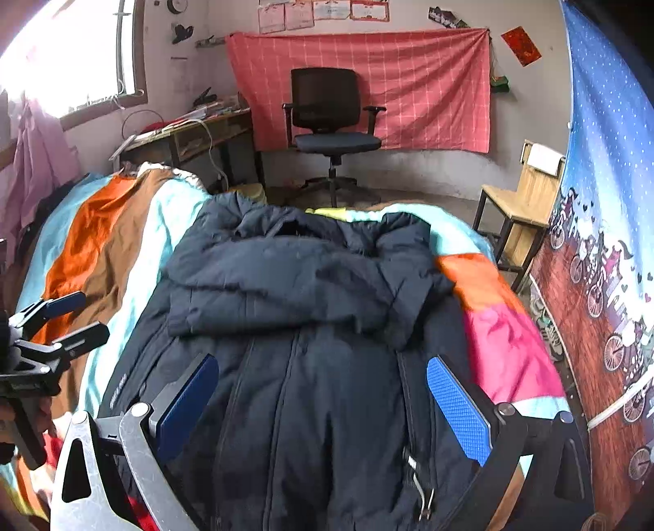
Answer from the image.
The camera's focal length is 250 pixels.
Query: Which is further into the scene, the dark navy jacket at (x=311, y=327) or point (x=454, y=84)?
Result: point (x=454, y=84)
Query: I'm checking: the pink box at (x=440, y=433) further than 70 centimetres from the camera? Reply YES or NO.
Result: pink box not found
